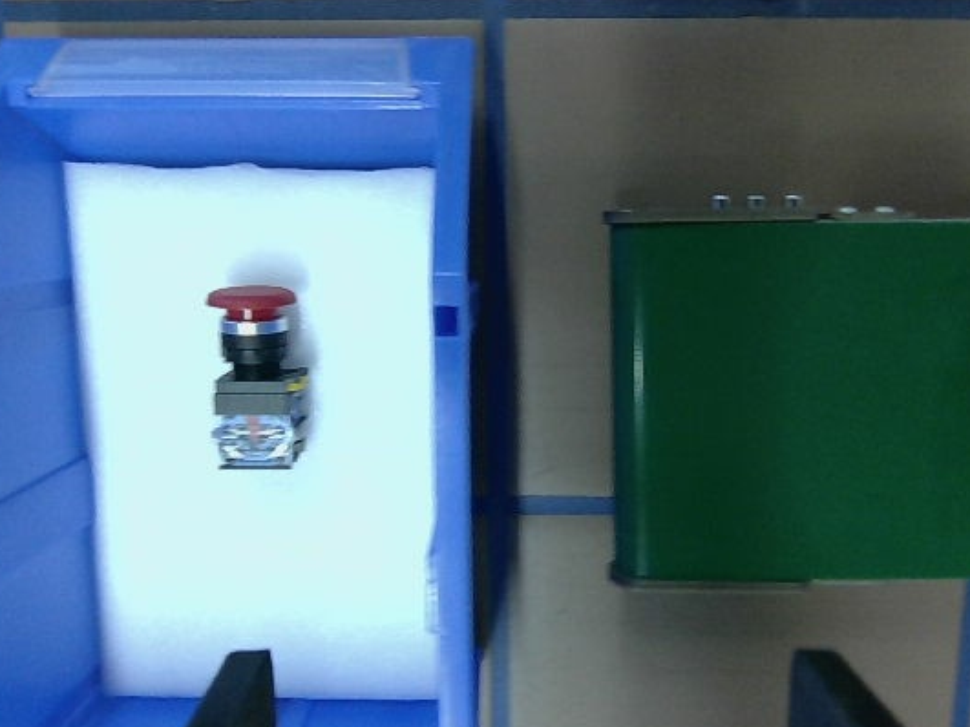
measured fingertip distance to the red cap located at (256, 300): 25.4 cm.
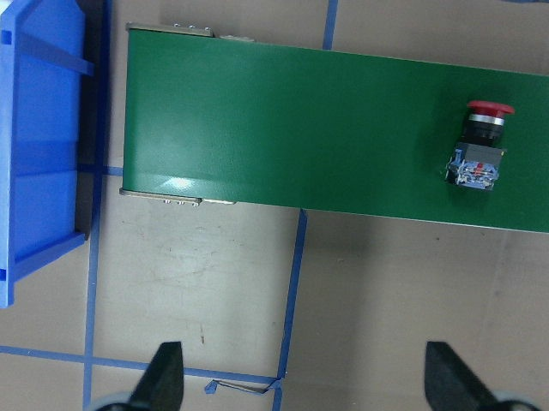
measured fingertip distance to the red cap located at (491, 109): 30.9 cm.
